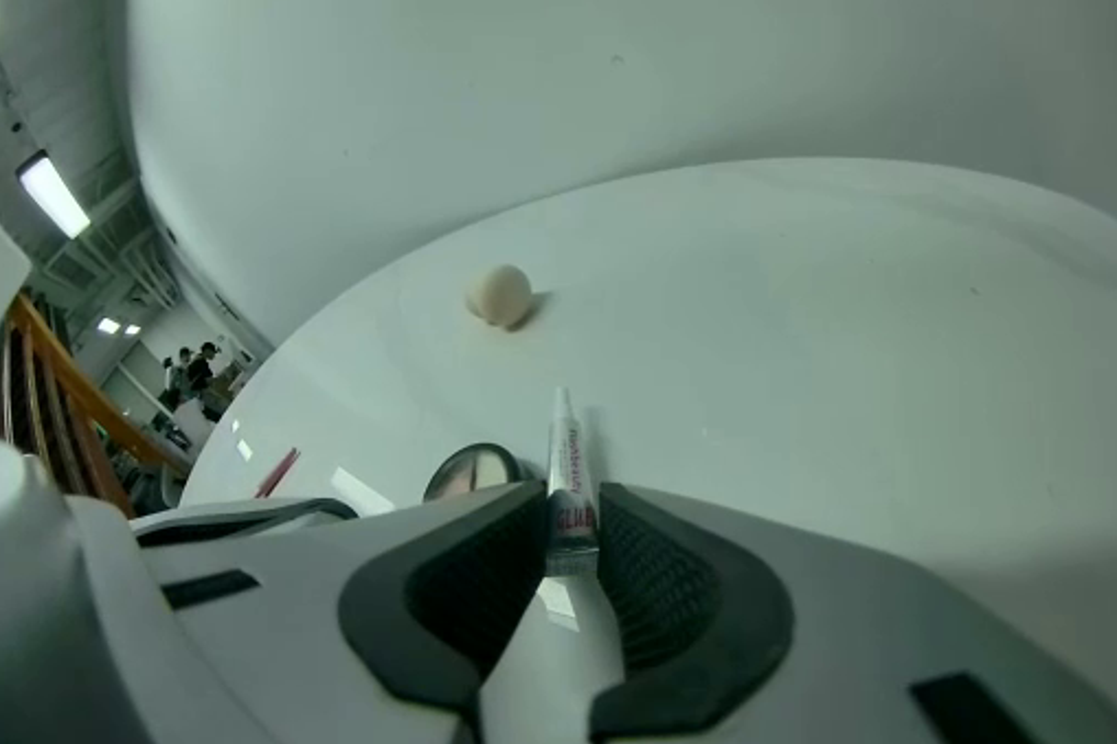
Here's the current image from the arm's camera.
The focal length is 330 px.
Q: need distance the thin white tube at pixel (571,470) to the beige sponge at pixel (501,295)
A: approximately 5 inches
Q: Tell me if the beige sponge would slide into a 4 inches opening without touching the sides. (yes/no)
A: yes
Q: Guess how far the small round compact is from the lens.
A: approximately 5 inches
Q: What depth does the camera see the thin white tube at?
A: approximately 5 inches
